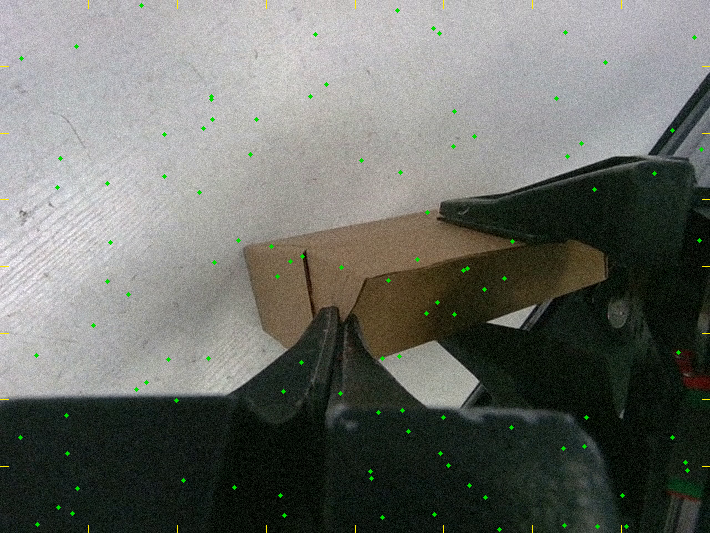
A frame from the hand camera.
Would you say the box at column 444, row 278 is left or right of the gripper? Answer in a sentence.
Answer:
Pretty sure it's right.
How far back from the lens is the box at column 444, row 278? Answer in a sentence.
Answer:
The box at column 444, row 278 sits about 173 mm away.
